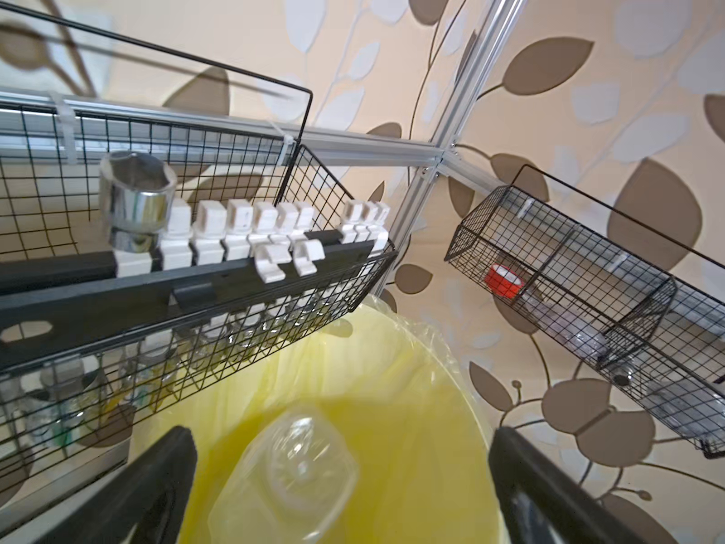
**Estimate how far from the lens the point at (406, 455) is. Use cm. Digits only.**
34.1

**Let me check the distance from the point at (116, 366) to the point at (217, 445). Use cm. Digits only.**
25.6

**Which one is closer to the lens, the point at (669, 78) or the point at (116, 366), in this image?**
point at (116, 366)

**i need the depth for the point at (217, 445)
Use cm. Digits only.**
34.3

